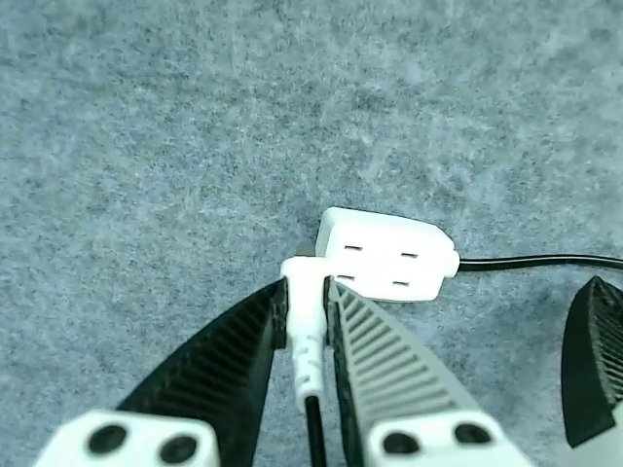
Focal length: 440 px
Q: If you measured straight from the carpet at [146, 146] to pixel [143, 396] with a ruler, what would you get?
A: 107 mm.
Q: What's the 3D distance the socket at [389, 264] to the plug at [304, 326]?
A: 52 mm.
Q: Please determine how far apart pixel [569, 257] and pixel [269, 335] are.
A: 144 mm.
